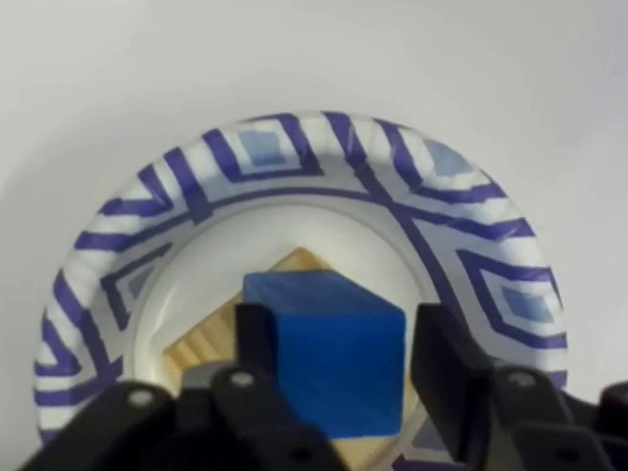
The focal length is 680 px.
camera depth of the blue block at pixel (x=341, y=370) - 0.157 meters
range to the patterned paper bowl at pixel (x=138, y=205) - 0.167 meters
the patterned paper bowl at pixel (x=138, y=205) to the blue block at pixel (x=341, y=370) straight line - 0.065 meters
